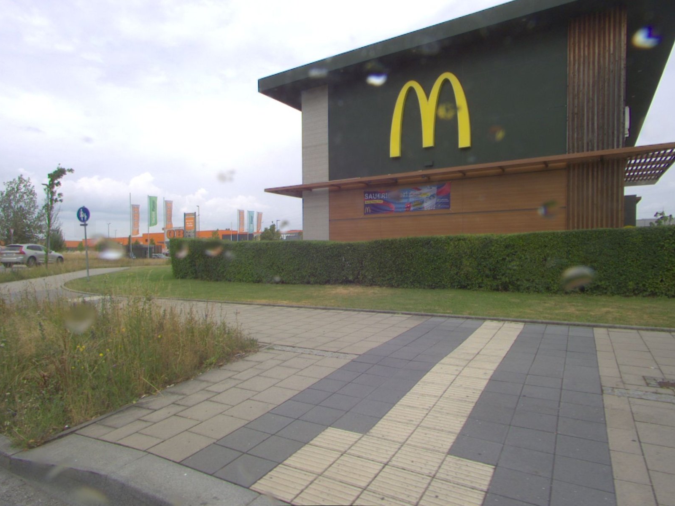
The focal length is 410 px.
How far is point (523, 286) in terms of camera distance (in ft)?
32.9

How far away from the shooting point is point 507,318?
691 centimetres

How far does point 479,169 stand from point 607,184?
13.5 feet

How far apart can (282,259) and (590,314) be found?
29.8 ft

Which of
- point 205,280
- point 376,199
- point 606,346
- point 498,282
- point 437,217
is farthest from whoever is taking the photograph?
point 376,199

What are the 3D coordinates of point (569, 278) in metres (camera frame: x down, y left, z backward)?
(0.56, -5.23, -9.50)

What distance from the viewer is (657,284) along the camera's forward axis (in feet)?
28.6

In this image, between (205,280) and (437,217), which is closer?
(205,280)

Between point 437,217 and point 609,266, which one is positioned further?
point 437,217

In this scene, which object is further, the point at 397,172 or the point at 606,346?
the point at 397,172

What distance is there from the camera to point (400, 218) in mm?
18114

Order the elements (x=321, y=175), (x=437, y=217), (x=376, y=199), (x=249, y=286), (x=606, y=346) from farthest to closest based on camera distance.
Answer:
(x=321, y=175), (x=376, y=199), (x=437, y=217), (x=249, y=286), (x=606, y=346)

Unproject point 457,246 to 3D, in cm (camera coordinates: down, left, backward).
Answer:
(-15, -309, -1074)

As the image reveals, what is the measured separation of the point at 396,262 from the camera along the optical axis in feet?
38.3

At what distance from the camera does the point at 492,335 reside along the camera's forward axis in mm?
5947

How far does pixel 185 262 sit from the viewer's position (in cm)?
1709

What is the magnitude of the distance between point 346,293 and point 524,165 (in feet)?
28.8

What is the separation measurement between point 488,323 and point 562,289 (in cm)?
401

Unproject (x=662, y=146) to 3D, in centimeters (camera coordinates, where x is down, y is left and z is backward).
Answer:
(-306, -968, -1269)

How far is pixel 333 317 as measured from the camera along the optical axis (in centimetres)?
759

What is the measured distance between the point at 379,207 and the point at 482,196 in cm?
440

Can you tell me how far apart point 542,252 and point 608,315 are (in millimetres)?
2917

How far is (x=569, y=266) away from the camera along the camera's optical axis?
9486mm
